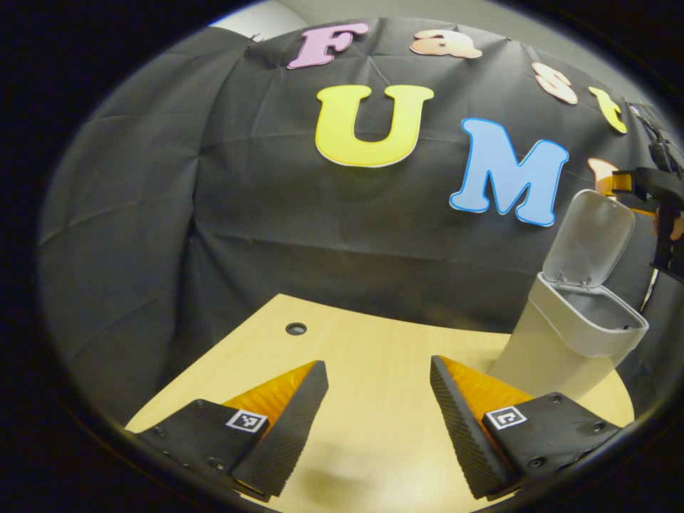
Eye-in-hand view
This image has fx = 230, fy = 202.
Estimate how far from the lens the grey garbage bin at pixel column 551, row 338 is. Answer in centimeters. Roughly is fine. 21
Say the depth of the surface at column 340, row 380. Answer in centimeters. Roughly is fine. 40
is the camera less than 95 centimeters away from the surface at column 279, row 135 yes
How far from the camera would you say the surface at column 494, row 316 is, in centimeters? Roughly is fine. 58
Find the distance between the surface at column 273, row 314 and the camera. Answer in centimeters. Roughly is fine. 64
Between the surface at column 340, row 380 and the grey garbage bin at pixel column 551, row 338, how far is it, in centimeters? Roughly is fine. 40
